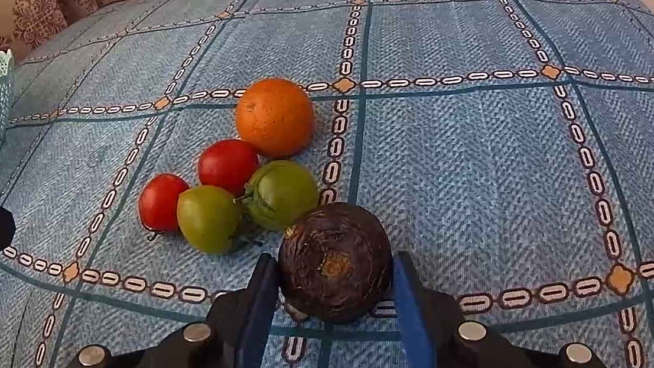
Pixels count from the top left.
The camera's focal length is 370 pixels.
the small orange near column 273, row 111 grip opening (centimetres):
3.9
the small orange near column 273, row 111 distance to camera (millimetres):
162
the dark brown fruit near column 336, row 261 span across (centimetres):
3.7
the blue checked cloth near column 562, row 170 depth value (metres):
0.147
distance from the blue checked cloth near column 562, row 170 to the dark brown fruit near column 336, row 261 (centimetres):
11.5
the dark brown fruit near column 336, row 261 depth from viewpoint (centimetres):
11.5
